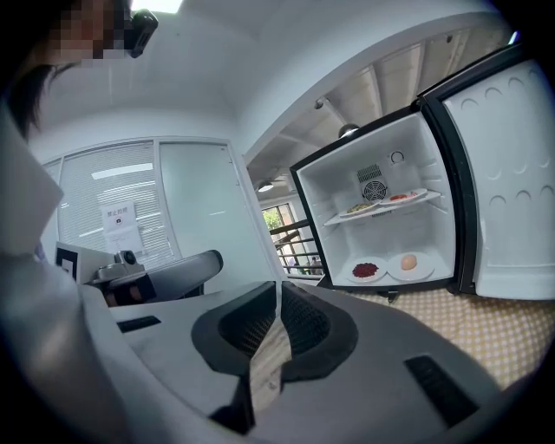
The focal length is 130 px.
1. Checking: how far is the spot at pixel (x=344, y=245) from my camera right now?
A: 1.39 meters
B: 0.53 meters
C: 0.86 meters
D: 2.25 meters
B
2. how far is it the spot at pixel (x=264, y=152) to the red food near (x=366, y=270)
A: 4.35 meters
B: 6.31 meters
A
3. What distance is the spot at pixel (x=322, y=218) from the camera at?
A: 0.25 meters
B: 0.44 meters
B
